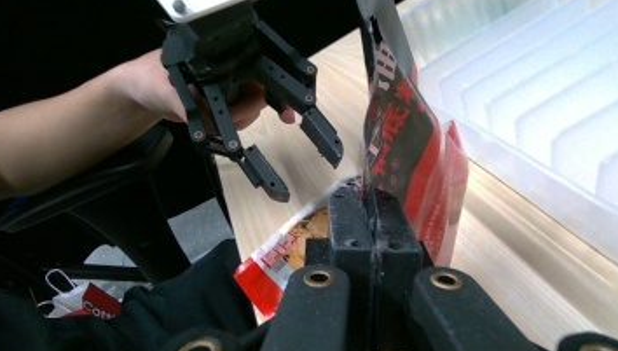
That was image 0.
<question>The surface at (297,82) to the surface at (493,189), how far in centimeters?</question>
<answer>15.1</answer>
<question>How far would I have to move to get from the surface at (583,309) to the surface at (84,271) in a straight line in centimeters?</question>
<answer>131.0</answer>
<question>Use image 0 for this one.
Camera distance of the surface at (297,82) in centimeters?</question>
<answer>26.3</answer>
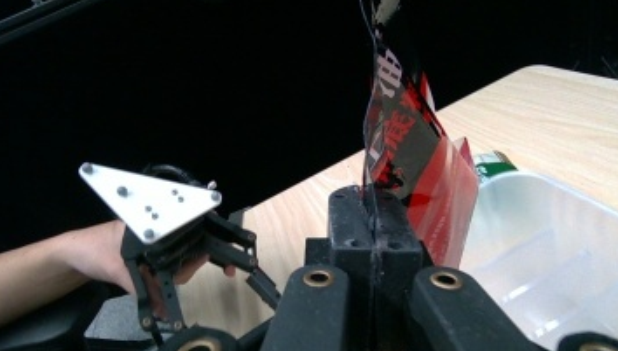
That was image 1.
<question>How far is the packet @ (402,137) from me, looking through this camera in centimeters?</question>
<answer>10.1</answer>
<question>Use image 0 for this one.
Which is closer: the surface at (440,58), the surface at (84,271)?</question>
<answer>surface at (440,58)</answer>
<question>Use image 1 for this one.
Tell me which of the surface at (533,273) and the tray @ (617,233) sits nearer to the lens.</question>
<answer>tray @ (617,233)</answer>
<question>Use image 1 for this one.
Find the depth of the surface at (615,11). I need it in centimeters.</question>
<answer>115.2</answer>
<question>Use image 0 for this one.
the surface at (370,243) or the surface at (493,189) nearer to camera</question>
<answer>surface at (370,243)</answer>
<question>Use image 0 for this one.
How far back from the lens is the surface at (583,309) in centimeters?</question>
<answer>17.5</answer>
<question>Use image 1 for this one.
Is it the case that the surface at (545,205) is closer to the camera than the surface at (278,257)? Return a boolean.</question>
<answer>True</answer>
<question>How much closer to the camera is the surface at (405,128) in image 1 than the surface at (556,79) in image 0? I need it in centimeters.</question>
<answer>14.5</answer>
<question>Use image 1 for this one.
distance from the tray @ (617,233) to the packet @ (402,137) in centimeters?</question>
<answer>18.7</answer>
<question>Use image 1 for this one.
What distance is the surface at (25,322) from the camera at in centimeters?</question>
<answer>38.5</answer>
